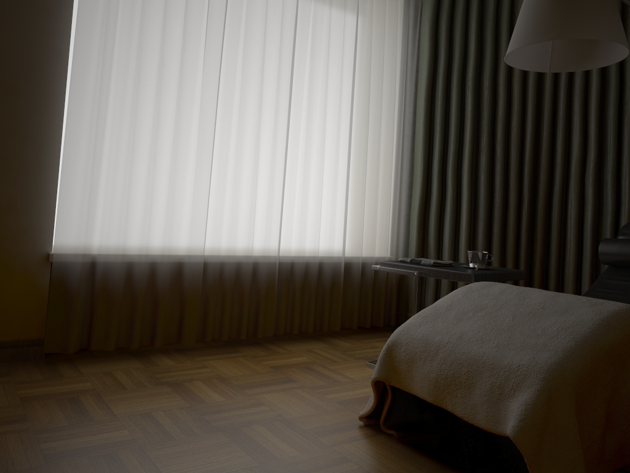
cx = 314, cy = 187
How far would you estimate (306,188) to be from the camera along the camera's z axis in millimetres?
3148

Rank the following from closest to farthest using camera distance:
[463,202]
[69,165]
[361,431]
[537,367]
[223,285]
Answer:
1. [537,367]
2. [361,431]
3. [69,165]
4. [223,285]
5. [463,202]

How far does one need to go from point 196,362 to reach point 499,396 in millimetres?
1539

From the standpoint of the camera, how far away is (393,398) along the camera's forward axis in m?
1.89

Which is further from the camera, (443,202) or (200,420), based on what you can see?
(443,202)

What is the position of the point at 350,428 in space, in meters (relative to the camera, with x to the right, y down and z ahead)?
(0.12, 0.83, 1.88)

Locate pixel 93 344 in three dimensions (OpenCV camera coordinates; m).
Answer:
(-1.02, 0.72, 2.49)

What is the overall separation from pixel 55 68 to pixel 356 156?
5.75 ft

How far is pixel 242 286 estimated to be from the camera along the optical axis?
9.60ft

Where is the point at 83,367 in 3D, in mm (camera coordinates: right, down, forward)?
(-1009, 782, 2367)

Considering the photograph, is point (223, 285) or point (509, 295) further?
point (223, 285)

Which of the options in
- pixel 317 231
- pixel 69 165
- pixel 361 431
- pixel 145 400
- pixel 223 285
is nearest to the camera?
pixel 361 431

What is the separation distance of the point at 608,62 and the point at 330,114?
1.54 meters

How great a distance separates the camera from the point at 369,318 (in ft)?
11.2

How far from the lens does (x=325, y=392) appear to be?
2.24m

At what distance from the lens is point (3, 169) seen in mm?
2365

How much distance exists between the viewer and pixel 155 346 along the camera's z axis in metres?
2.63

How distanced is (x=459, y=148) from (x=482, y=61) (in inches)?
23.0

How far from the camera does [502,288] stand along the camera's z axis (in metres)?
1.95

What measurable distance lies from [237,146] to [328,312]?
1.12m

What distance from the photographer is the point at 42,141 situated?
96.6 inches

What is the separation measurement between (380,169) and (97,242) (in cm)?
178

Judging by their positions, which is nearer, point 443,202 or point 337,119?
point 337,119
